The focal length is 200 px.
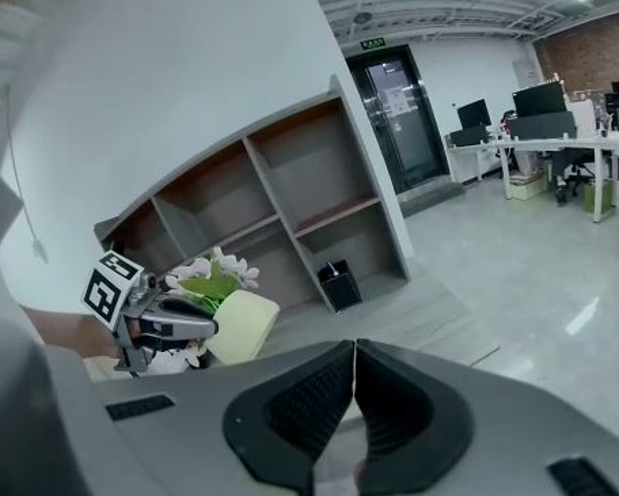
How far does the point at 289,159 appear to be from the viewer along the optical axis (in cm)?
59.6

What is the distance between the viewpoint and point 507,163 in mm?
1671

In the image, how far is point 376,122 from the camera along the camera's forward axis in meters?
2.909

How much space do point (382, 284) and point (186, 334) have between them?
0.543 metres

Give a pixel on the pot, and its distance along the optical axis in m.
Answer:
(245,324), 0.297 m

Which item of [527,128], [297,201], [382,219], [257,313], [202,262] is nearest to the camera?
[257,313]

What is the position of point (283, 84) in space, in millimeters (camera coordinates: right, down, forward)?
(-104, -490, 536)

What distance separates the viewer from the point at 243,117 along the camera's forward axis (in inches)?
22.61

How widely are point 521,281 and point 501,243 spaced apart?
0.561 meters

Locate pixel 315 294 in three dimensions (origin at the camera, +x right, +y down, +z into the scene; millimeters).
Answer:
(19, 169, 749)

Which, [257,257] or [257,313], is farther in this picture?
[257,257]

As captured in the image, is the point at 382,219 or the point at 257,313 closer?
the point at 257,313

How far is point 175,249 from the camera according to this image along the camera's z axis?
27.75 inches

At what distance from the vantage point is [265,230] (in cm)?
64.7

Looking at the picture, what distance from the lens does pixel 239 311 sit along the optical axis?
305 millimetres

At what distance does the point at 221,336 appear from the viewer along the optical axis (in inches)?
11.42

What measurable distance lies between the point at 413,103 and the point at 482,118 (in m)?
1.275

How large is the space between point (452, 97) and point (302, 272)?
402.1cm
